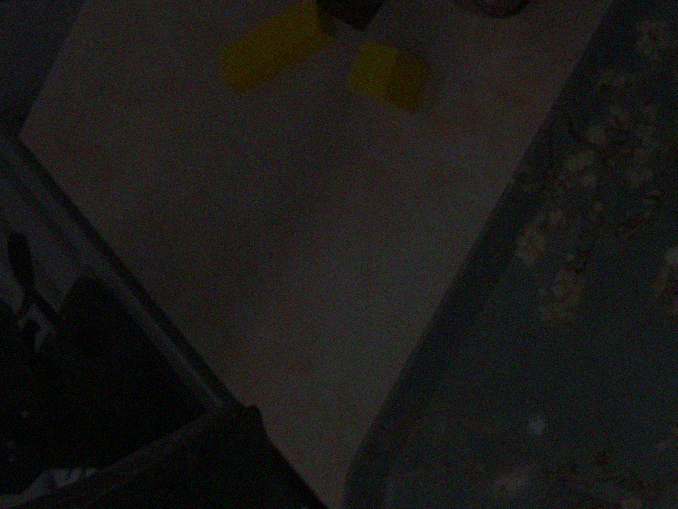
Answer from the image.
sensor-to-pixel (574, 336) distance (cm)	35.7
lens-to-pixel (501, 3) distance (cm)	40.4
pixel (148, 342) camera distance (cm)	54.4
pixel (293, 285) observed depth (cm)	48.2
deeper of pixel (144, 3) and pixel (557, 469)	pixel (144, 3)
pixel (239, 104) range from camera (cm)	53.4
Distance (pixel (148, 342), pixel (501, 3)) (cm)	28.5
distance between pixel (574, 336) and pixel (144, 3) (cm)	38.8
